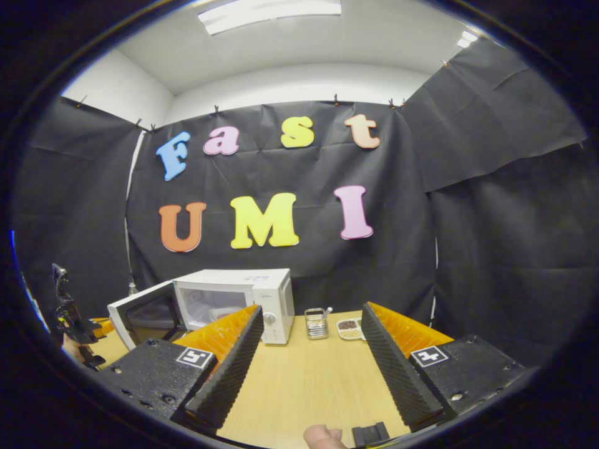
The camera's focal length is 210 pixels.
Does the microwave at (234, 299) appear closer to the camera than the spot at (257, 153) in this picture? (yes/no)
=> Yes
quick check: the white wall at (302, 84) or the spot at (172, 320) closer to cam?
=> Closer: the spot at (172, 320)
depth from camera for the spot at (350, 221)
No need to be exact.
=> It's about 99 centimeters away.
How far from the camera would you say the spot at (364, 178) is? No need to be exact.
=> Looks like 102 centimeters.
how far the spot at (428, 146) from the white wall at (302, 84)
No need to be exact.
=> Just about 100 centimeters.
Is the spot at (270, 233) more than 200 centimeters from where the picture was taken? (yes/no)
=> No
